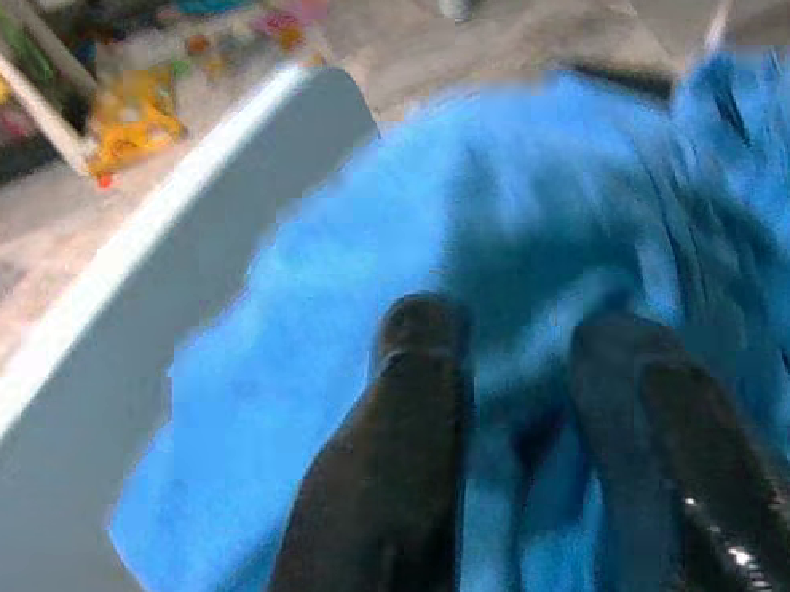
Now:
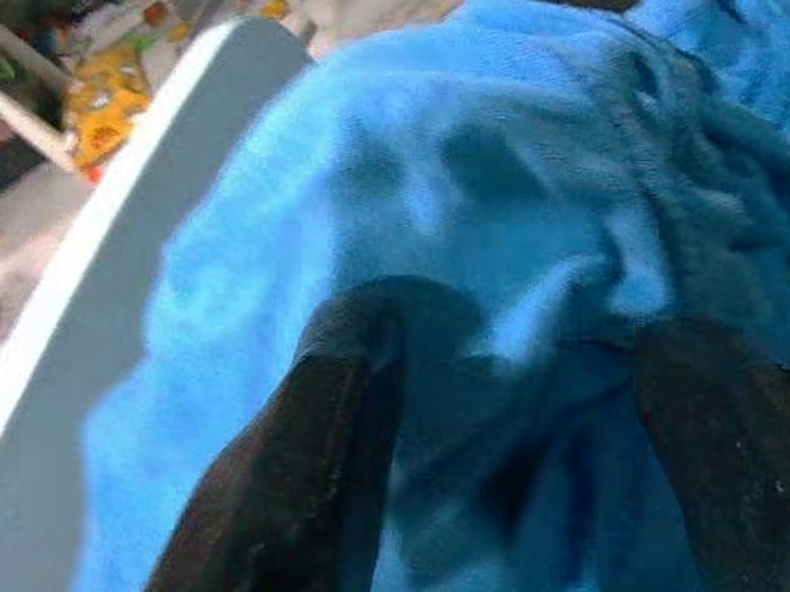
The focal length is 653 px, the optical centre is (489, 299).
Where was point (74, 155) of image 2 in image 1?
[90, 160]
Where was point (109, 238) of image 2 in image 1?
[182, 224]
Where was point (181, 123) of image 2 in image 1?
[258, 140]
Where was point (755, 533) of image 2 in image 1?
on the gripper
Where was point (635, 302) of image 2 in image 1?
[660, 304]
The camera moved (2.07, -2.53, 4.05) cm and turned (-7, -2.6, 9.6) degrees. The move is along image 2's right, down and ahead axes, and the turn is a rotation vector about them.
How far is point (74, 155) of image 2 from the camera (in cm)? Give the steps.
Same point in image 1: (90, 160)
Lens distortion: small
Corrected for the turn = (90, 160) rotated by (7, 2.6, -9.6) degrees = (95, 147)
Parallax in x = 95 - 74 = 21 px
Pixels from centre = 95 - 489 = -394 px
Depth = (focal length * move right - pixels from centre * move ahead) / parallax = (653 * 2.07 - (-394) * 4.05) / 21 = (1351.71 - (-1595.7)) / 21 = 2947.41 / 21 = 140.4 cm
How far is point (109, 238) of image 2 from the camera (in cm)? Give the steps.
Same point in image 1: (182, 224)
Lens distortion: small
Corrected for the turn = (182, 224) rotated by (7, 2.6, -9.6) degrees = (198, 195)
Parallax in x = 198 - 109 = 89 px
Pixels from centre = 198 - 489 = -291 px
Depth = (focal length * move right - pixels from centre * move ahead) / parallax = (653 * 2.07 - (-291) * 4.05) / 89 = (1351.71 - (-1178.55)) / 89 = 2530.26 / 89 = 28.4 cm
